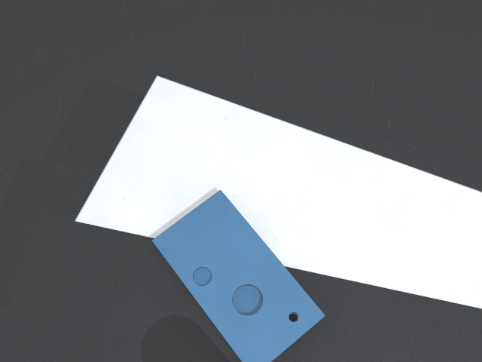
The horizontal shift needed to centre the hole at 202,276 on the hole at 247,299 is 46 mm.
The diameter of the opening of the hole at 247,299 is 28 mm.
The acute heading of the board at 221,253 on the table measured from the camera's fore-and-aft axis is 34 deg.
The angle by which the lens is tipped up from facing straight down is 22 deg.
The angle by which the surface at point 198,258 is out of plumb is 90 deg.
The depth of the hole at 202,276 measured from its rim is 5 mm.
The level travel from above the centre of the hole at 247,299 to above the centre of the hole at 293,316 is 43 mm.
